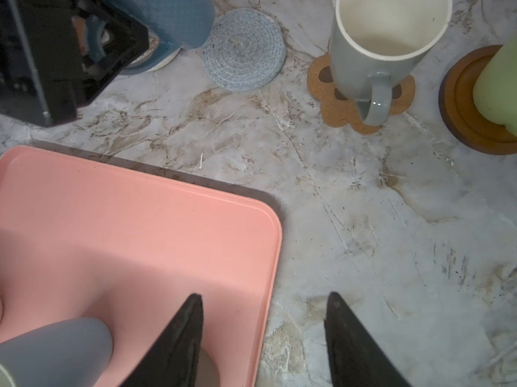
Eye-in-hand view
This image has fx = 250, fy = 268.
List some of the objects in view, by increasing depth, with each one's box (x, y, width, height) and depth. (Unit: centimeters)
brown flower-shaped coaster: [307, 54, 108, 81]; 27.7 cm
round gray coaster: [202, 8, 84, 84]; 30.5 cm

